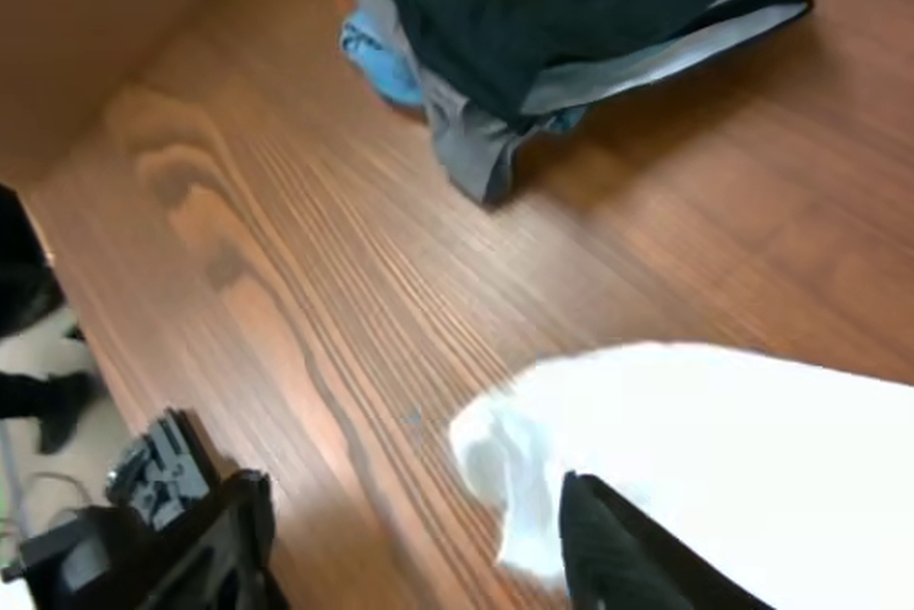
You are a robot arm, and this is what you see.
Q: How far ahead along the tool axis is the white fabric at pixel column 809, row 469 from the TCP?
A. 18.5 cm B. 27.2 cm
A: A
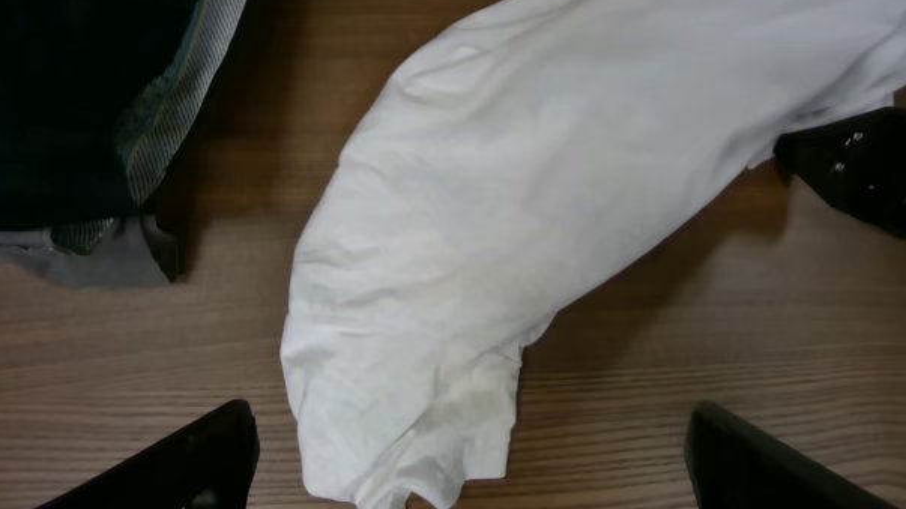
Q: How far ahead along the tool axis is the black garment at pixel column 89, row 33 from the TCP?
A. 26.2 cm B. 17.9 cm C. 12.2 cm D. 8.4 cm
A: B
